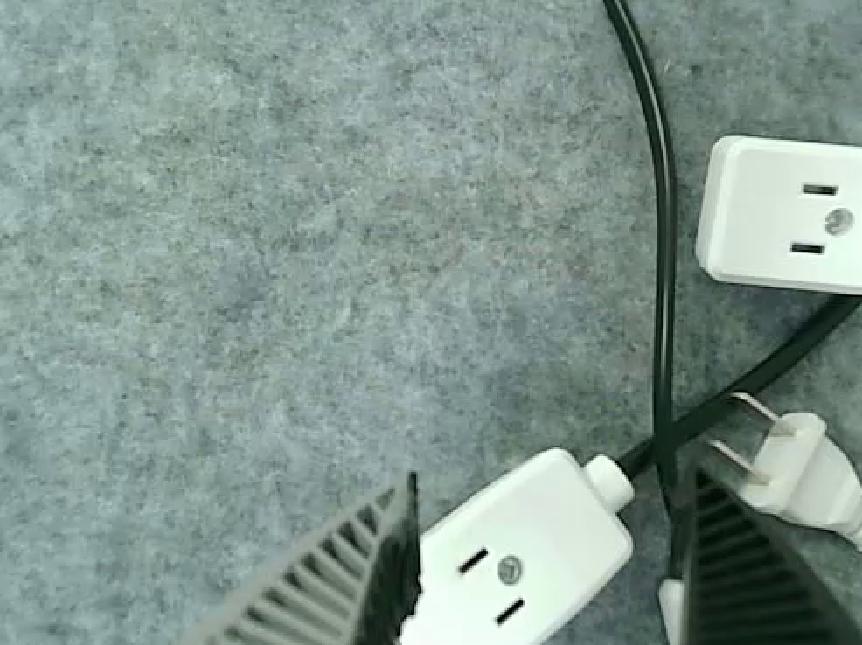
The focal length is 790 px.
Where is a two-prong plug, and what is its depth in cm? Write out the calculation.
Position in the image: (801, 478)
Endpoints: (799, 526), (833, 443)
Span in the image = √((833 - 799)² + (526 - 443)²) = 90 px
True span ≈ 1.9 cm
Distance from the camera = focal length · true span / span in the image = 790 · 1.9 / 90 = 16.7 cm
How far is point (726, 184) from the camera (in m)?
0.161
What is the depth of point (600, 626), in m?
0.173
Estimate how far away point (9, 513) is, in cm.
17.2
